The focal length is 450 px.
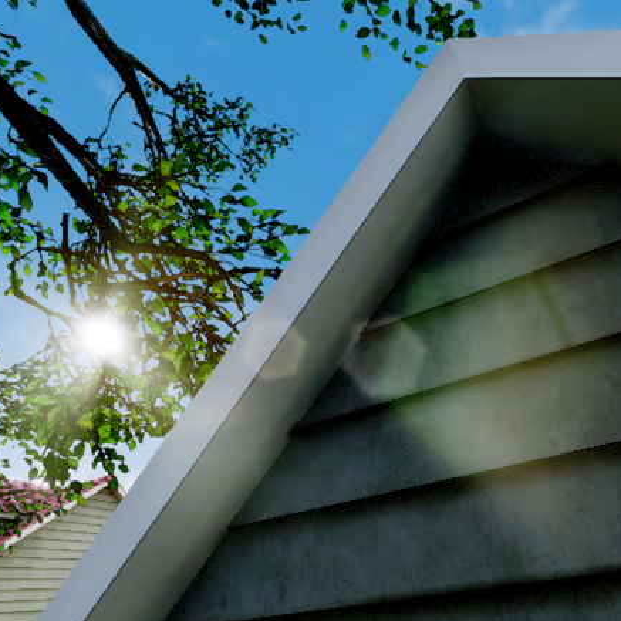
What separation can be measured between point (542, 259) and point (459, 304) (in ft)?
0.82

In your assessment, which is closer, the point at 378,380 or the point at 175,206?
the point at 378,380

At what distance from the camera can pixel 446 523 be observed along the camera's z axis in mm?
1070

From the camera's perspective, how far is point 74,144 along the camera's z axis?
3.47m

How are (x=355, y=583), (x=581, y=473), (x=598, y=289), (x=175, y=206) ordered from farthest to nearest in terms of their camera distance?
1. (x=175, y=206)
2. (x=598, y=289)
3. (x=355, y=583)
4. (x=581, y=473)

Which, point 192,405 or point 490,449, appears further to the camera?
point 192,405

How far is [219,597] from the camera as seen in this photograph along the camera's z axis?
1.26 meters

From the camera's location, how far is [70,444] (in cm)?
513

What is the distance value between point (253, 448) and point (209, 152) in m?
11.6

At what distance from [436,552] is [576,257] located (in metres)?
0.86

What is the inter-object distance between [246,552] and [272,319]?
2.29ft

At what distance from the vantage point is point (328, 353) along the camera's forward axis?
54.4 inches

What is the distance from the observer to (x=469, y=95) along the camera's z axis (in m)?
1.39

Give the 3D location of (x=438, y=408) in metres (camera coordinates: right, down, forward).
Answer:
(0.35, 0.27, 1.23)

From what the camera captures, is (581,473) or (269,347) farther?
(269,347)

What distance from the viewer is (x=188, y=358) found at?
4.87m

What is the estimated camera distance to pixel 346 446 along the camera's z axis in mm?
1299

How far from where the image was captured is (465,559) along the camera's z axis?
3.31ft

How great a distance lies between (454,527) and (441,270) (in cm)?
75

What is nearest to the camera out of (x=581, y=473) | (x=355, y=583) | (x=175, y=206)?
(x=581, y=473)

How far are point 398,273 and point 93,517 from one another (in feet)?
50.9

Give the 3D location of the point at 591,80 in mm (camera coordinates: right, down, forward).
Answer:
(678, -547, 1136)

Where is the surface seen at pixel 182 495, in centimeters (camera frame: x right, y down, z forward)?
(-34, 49, 117)
